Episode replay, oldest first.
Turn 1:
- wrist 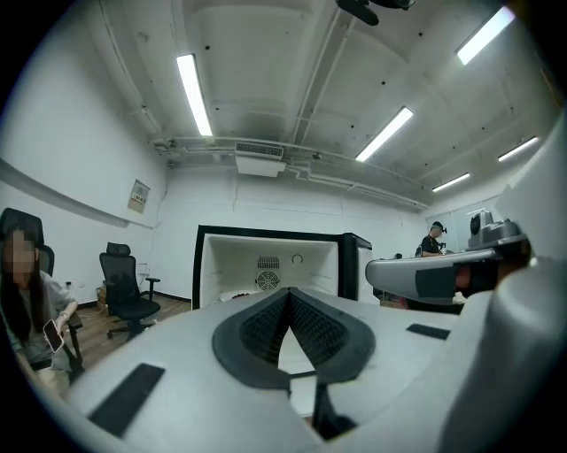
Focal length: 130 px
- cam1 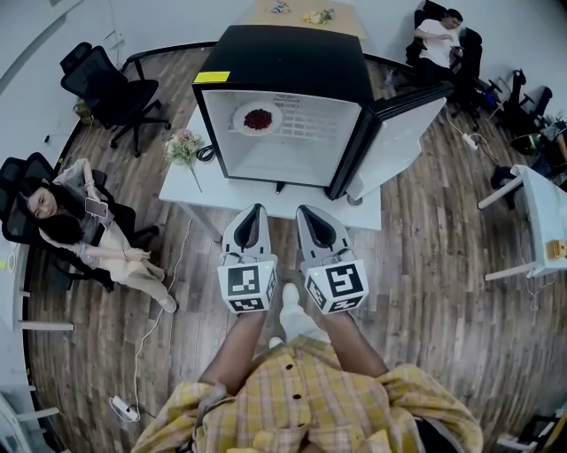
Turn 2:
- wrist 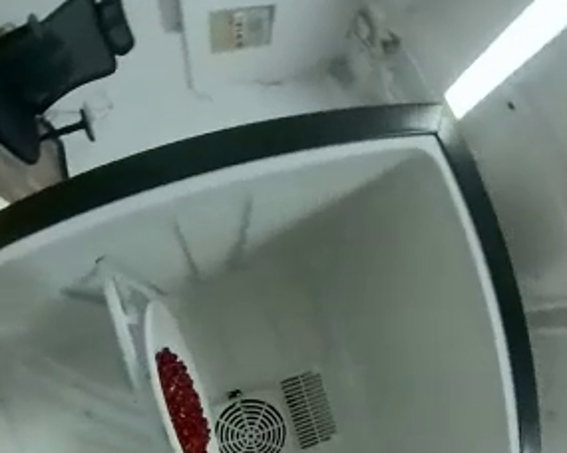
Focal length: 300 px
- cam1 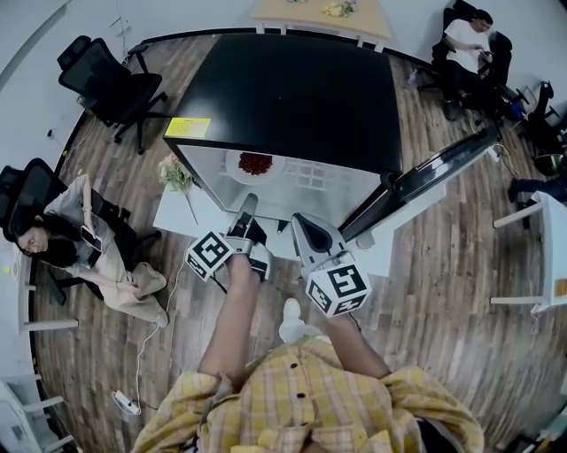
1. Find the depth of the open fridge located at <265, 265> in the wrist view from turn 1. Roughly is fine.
Somewhere near 0.5 m.
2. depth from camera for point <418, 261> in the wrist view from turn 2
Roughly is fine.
Somewhere near 0.2 m.
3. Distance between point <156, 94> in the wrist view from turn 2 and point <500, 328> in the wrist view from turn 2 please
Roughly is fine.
I'd say 3.2 m.
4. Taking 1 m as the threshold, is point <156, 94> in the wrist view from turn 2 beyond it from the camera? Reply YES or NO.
YES
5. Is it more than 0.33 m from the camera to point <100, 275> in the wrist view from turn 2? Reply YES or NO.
NO
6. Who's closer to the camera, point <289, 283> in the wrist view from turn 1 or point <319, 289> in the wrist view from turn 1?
Point <319, 289> in the wrist view from turn 1 is nearer.
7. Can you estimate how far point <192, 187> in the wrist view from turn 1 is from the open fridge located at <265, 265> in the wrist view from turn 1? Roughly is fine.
About 3.0 m.
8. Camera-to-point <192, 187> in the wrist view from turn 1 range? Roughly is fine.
Its depth is about 2.5 m.
